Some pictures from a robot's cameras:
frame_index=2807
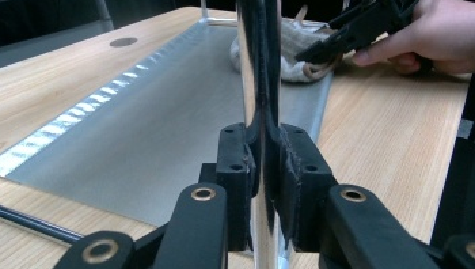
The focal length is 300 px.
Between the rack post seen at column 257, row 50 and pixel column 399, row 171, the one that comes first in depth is the rack post seen at column 257, row 50.
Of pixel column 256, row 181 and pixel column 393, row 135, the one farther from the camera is pixel column 393, row 135.
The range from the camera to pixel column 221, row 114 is 0.314 metres.
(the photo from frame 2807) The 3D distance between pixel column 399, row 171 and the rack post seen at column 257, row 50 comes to 0.203 metres.
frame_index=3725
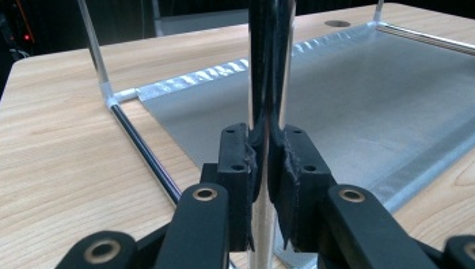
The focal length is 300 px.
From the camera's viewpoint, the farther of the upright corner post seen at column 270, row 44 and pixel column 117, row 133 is pixel column 117, row 133.
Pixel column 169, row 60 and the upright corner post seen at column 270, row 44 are 0.375 metres apart.
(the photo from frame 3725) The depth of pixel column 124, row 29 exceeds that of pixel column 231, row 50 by 1.182 metres.
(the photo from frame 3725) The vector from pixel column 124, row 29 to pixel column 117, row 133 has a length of 1.574 metres.
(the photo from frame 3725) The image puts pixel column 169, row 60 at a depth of 0.425 metres.
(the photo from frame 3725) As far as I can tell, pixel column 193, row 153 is 0.252 metres from the camera.
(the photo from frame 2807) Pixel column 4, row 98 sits 0.379 metres from the camera.
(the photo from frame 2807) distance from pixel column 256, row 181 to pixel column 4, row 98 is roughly 0.429 metres
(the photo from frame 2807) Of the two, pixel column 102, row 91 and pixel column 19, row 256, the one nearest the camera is pixel column 19, row 256.
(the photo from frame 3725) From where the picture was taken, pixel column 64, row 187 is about 0.219 metres away.
